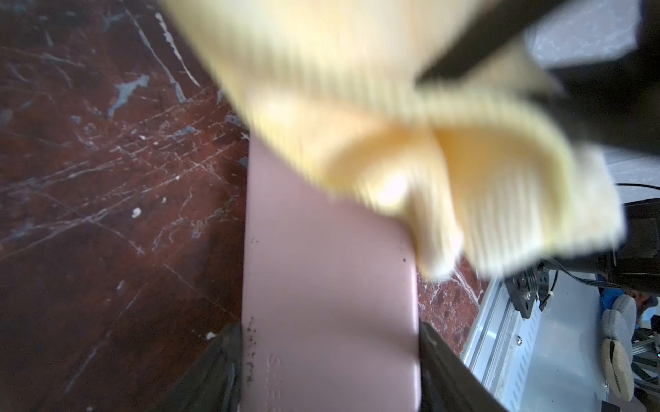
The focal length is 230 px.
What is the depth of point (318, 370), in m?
0.084
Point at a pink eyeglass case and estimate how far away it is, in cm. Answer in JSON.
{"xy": [328, 303], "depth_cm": 8.7}
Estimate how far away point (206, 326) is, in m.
0.104
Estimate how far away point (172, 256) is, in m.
0.099
